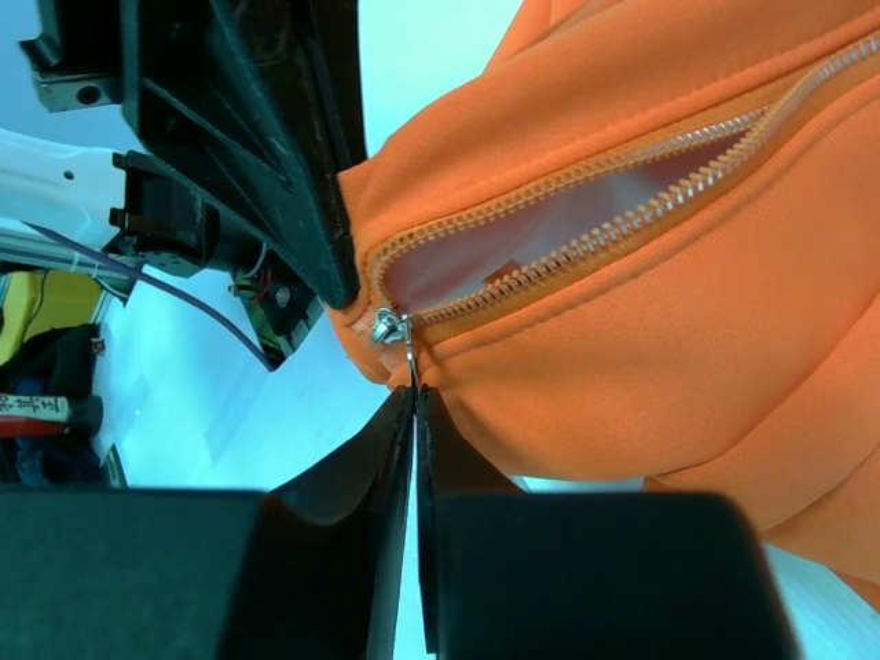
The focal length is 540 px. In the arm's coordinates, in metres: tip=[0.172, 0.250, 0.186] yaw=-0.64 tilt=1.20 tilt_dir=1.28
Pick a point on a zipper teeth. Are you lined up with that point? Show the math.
Zipper teeth: pixel (677, 195)
Where the gripper would land, going straight down: (649, 418)
Error right in the picture ≈ 0.069 m
Error up in the picture ≈ 0.044 m
Picture right, in the arm's axes = (cos(yaw), sin(yaw)) = (cos(-0.64), sin(-0.64)) = (0.802, -0.597)
Picture up, in the arm's axes = (-sin(yaw), cos(yaw)) = (0.597, 0.802)
Move = error right × picture right + error up × picture up = 0.069 × (0.802, -0.597) + 0.044 × (0.597, 0.802) = (0.082, -0.006) m
Goal = tip + move = (0.172, 0.250) + (0.082, -0.006) = (0.254, 0.244) m
Length of the move = √(0.082² + (-0.006)²) = 0.082 m
Lined up (within 0.02 m)? 0.082 ≥ 0.02, so no
